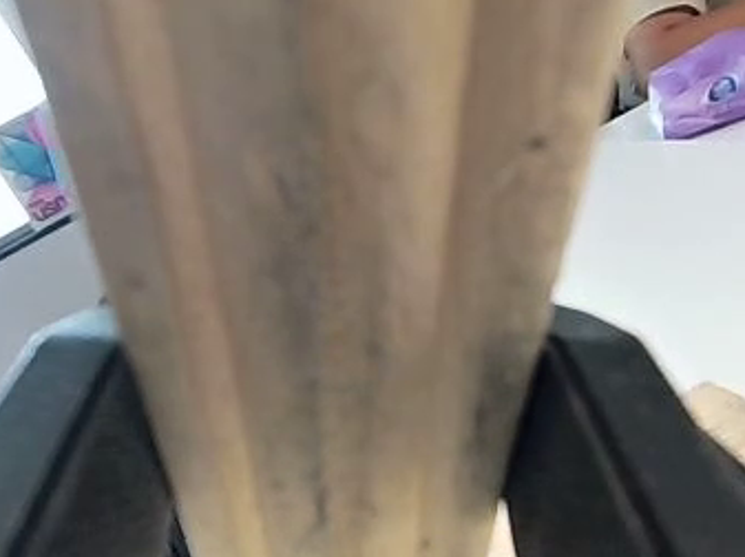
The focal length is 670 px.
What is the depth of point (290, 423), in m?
0.071
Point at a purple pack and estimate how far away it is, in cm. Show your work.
Position in the image: (737, 78)
Edges: (705, 43), (731, 123)
Apparent span = √((731 − 705)² + (123 − 43)²) = 84 px
Real span ≈ 8.3 cm
Depth = focal length × real span ÷ apparent span = 670 × 8.3 ÷ 84 = 66.2 cm
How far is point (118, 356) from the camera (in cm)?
6.9
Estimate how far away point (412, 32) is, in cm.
5.3
